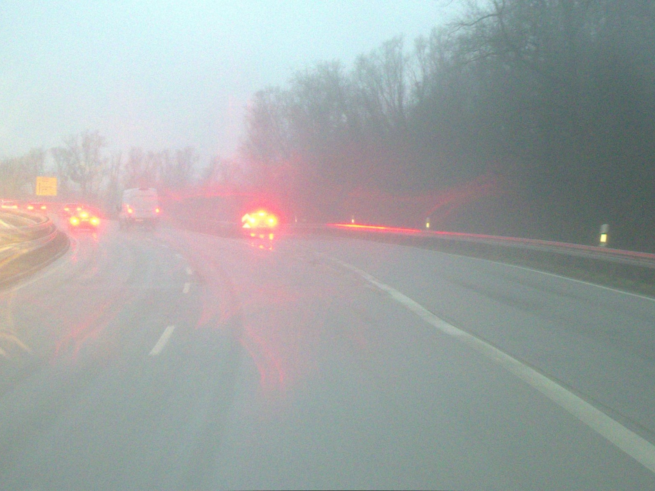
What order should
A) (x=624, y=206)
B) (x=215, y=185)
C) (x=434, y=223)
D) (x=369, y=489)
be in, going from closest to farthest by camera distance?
(x=369, y=489), (x=624, y=206), (x=434, y=223), (x=215, y=185)

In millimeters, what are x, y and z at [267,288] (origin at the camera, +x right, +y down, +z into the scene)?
(-3146, 2261, 74053)

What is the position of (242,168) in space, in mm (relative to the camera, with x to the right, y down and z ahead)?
(-4492, -4030, 73820)

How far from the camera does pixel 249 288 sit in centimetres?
7395

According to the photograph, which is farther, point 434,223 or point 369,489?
point 434,223

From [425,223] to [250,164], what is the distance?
15.5 m

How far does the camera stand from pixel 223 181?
7389cm

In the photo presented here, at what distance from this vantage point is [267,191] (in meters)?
74.0

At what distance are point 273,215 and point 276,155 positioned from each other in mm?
3144

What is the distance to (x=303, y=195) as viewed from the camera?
74.1 meters

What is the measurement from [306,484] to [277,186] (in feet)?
216

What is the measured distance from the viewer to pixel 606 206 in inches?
1324

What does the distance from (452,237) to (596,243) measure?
27.7 m

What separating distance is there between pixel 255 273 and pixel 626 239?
1659 inches

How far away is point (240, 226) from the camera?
74054 millimetres

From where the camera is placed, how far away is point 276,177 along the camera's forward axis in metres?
74.0

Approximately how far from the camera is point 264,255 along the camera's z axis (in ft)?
243

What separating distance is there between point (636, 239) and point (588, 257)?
122 cm

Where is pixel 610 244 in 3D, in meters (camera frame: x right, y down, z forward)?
(6.79, -0.03, 33.60)

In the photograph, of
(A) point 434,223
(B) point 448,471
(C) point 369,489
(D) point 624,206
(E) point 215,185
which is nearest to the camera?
(C) point 369,489

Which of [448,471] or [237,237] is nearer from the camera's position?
[448,471]

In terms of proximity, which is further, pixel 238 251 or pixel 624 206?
pixel 238 251

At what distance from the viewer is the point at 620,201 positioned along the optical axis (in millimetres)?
33639
